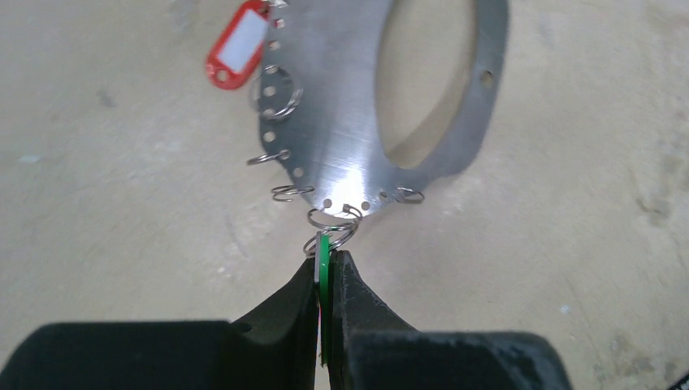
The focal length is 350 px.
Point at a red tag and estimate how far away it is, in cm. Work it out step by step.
Pixel: (238, 45)
Edges: (223, 31), (260, 56)
Span in pixels = sqrt((260 - 223)^2 + (56 - 31)^2) = 45 px
Physical span ≈ 2.2 cm
Depth = focal length * physical span / span in pixels = 350 * 2.2 / 45 = 17.1 cm
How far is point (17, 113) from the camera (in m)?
0.181
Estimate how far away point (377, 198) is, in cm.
19.2
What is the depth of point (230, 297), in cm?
20.5
